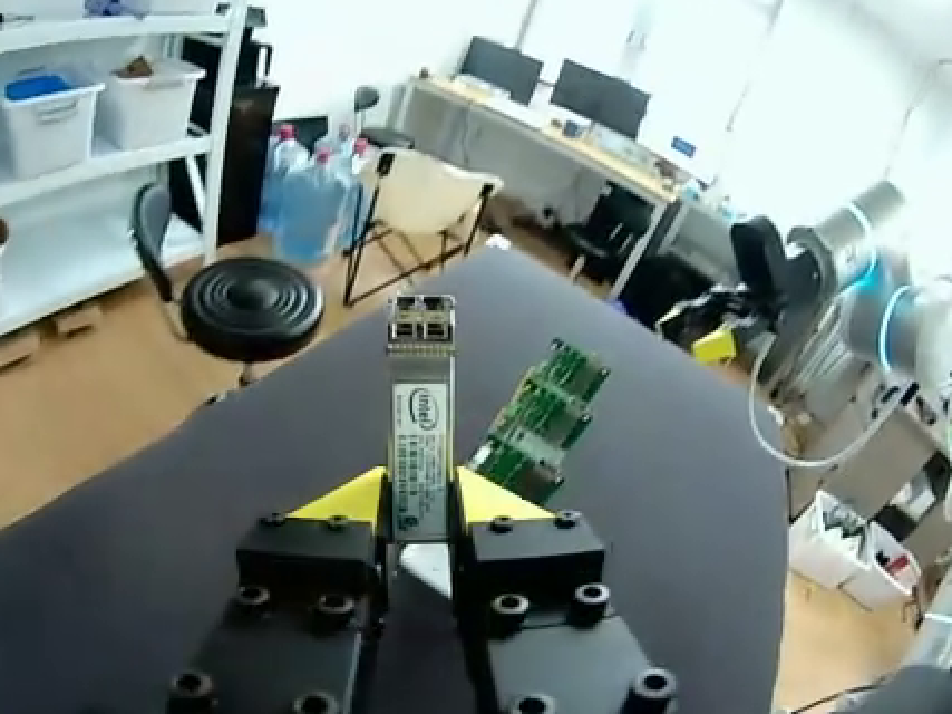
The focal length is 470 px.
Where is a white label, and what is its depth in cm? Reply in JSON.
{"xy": [420, 402], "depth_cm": 12.3}
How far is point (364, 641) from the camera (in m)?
0.067
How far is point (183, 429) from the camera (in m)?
0.389
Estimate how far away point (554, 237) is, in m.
3.207
